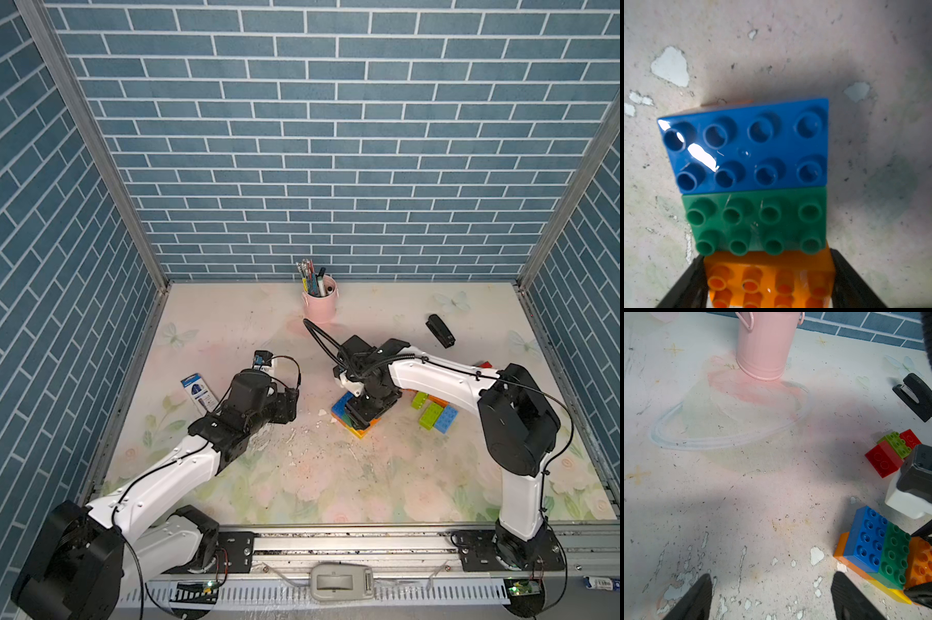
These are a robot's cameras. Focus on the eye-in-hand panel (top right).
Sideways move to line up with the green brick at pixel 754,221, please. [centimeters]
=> 0.5 centimetres left
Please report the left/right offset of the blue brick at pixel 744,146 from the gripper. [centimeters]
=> 0.8 centimetres left
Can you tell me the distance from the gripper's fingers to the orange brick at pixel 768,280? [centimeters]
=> ~1.3 centimetres
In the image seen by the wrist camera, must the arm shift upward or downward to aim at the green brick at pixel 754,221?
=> up
